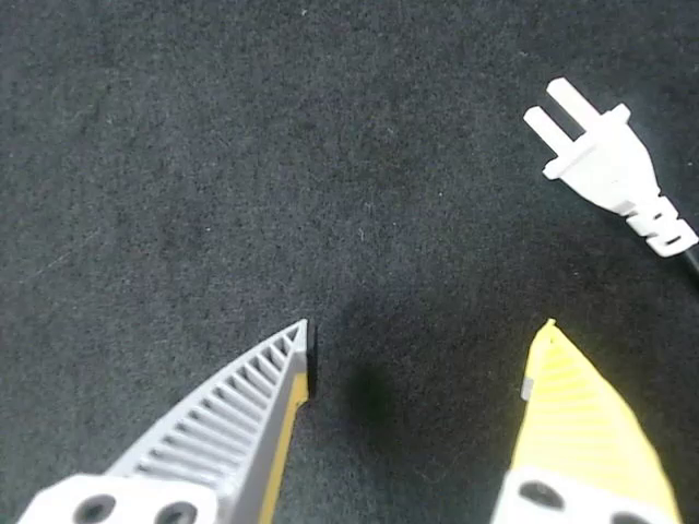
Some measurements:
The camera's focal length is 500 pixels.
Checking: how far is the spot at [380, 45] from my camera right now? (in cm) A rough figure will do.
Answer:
15 cm
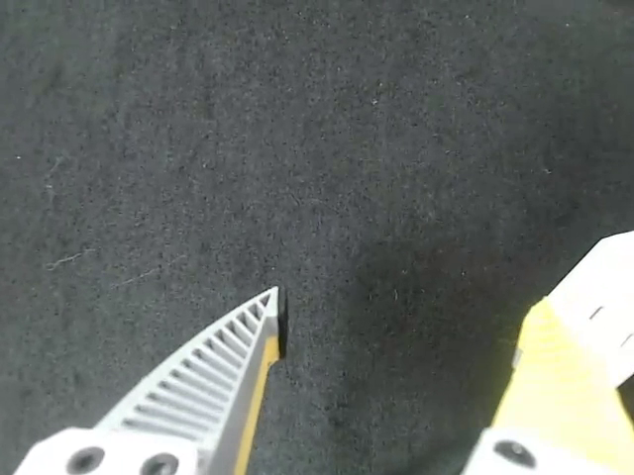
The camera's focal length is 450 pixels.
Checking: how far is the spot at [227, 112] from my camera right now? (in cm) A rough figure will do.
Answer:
18 cm
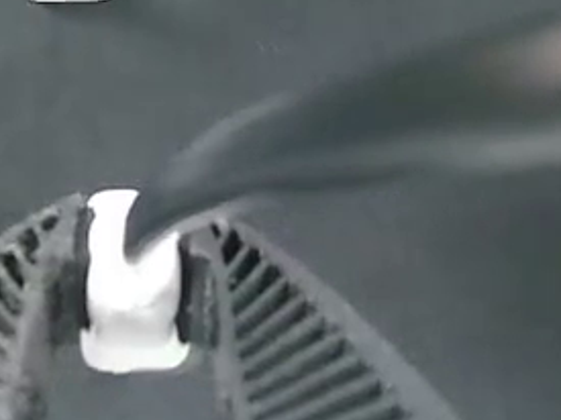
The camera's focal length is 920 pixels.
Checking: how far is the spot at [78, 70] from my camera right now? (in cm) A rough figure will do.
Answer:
30 cm
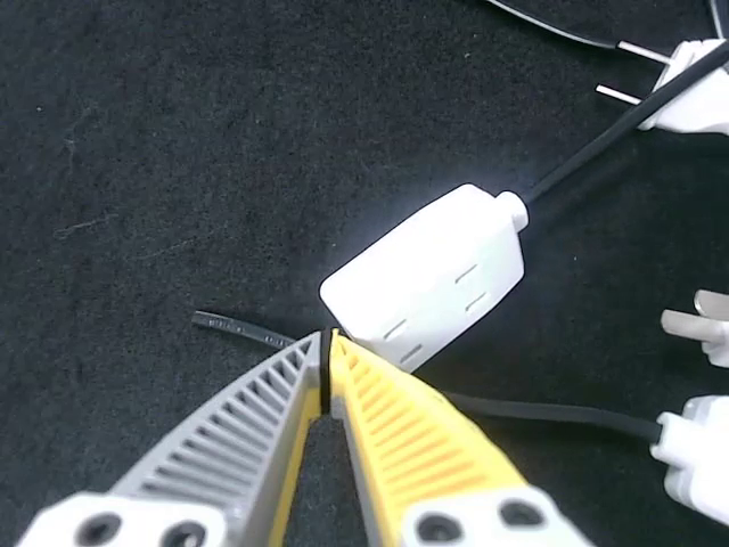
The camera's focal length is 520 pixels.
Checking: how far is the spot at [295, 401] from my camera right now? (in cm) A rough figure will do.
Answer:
10 cm
